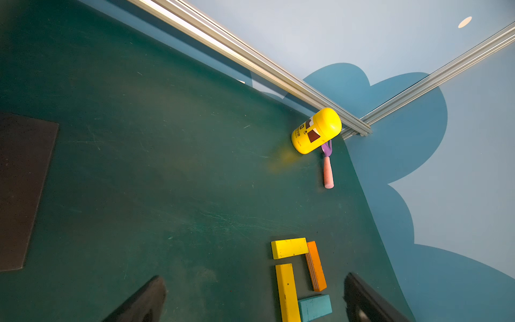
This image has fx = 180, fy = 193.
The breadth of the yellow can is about 65 millimeters.
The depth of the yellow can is 421 millimeters.
